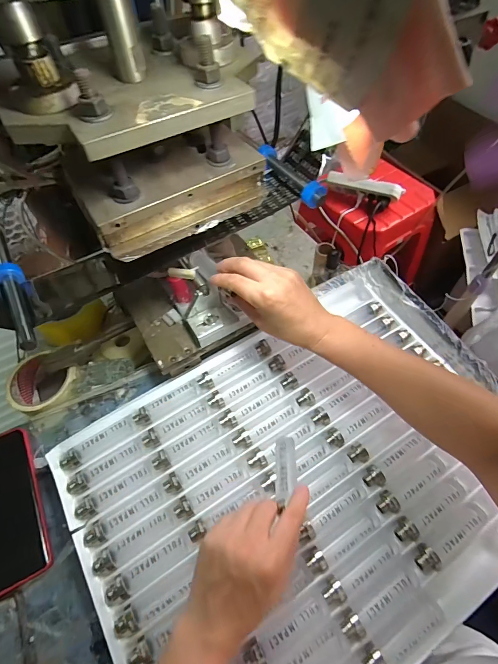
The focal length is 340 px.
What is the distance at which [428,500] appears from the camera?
0.34 metres

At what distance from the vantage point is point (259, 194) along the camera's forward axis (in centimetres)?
35.4

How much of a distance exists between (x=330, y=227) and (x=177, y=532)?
834 mm

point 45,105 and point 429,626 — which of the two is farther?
point 429,626

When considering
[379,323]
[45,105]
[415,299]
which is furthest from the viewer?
[415,299]

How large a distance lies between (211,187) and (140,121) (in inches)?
3.41

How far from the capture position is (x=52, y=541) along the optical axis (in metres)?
0.36

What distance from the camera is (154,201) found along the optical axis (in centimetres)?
30.5

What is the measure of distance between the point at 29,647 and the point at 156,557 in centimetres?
14.6

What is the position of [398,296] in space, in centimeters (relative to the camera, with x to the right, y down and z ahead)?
(22.6, -5.3, 51.5)

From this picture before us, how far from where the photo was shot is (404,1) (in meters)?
0.10

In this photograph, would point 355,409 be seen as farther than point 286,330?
Yes

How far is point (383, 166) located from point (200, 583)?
112.4 centimetres

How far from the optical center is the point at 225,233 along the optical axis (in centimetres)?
37.7

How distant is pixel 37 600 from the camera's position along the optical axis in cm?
34.1

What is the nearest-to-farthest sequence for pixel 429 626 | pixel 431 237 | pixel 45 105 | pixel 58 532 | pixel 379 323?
pixel 45 105 < pixel 429 626 < pixel 58 532 < pixel 379 323 < pixel 431 237

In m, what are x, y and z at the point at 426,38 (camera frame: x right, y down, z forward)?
(0.056, -0.093, 0.108)

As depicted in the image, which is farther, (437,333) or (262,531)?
(437,333)

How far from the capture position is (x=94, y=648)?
32.5 cm

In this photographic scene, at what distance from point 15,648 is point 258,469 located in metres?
0.28

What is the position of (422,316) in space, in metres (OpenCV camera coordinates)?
(0.252, -0.023, 0.496)

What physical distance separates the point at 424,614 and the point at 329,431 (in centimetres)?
17.5

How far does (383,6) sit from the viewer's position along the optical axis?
101 millimetres
